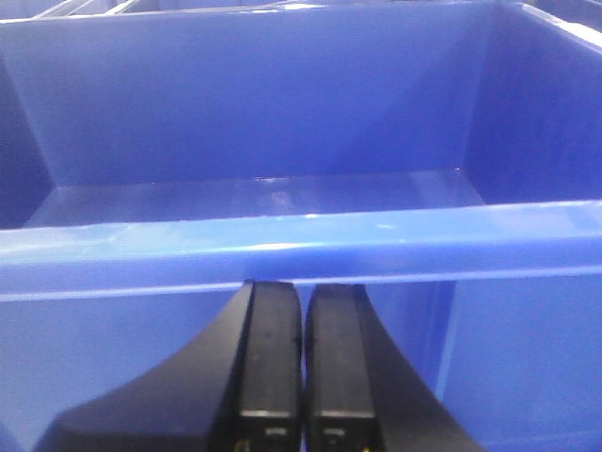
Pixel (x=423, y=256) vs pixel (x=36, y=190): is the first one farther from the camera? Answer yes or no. No
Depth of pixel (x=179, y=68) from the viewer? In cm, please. 41.6 cm
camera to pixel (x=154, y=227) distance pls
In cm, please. 13.2 cm
